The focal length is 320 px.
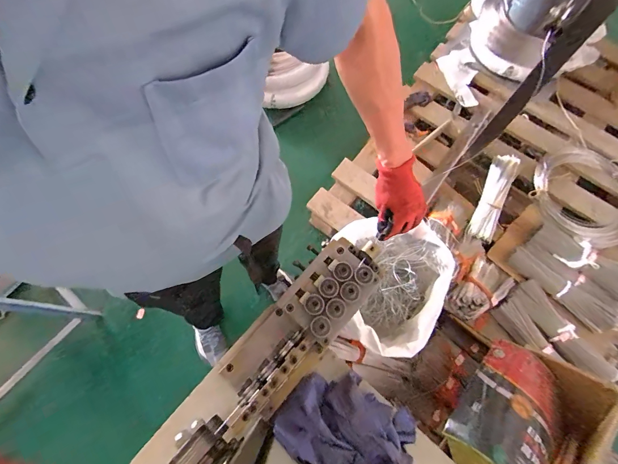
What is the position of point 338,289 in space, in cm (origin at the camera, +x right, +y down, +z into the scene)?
(5.0, 9.5, 54.1)

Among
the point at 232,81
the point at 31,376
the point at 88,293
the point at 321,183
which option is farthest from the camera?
the point at 321,183

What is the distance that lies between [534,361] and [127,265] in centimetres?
99.1

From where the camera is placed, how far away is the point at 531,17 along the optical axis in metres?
1.187

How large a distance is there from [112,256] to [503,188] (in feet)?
3.954

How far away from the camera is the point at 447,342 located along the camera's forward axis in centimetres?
110.3

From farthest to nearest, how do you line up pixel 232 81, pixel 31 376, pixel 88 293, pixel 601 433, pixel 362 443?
pixel 88 293 → pixel 31 376 → pixel 601 433 → pixel 362 443 → pixel 232 81

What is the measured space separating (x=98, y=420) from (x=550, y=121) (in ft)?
6.218

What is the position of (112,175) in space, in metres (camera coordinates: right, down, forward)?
(-0.139, -0.040, 0.229)

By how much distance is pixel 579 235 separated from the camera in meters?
1.024

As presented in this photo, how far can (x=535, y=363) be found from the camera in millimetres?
851

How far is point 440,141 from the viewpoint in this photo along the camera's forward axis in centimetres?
128.6

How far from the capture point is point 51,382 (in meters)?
1.013

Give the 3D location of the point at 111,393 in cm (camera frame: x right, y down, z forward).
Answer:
(-65.3, 53.5, 107.4)

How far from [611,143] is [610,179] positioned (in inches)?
4.96

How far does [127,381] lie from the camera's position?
1.106m

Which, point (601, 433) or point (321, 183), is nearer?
point (601, 433)

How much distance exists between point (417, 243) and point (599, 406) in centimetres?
54.8

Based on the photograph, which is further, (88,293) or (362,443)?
(88,293)

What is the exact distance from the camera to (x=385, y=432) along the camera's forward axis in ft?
1.720

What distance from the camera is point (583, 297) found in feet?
3.189

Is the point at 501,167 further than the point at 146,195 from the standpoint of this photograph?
Yes

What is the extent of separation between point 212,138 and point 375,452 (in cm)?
52.3
